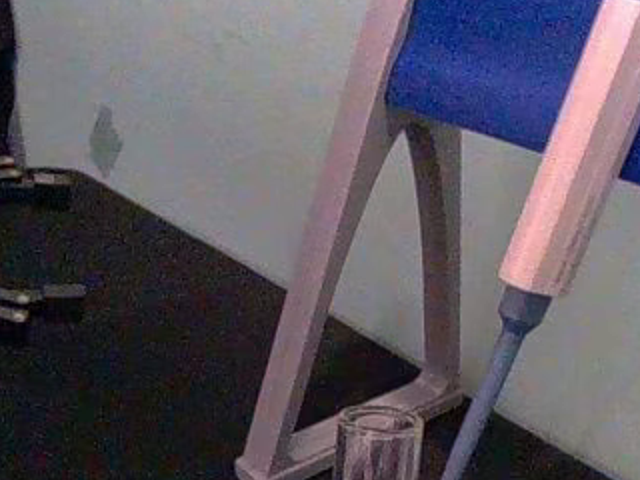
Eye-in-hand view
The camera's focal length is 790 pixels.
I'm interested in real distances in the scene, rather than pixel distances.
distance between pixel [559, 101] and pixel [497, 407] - 10.2 inches.
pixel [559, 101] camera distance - 11.8 inches.
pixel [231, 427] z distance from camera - 18.2 inches.
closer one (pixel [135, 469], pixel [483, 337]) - Pixel [135, 469].
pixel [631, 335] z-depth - 16.7 inches.
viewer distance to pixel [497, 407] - 19.7 inches.
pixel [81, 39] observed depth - 32.6 inches.
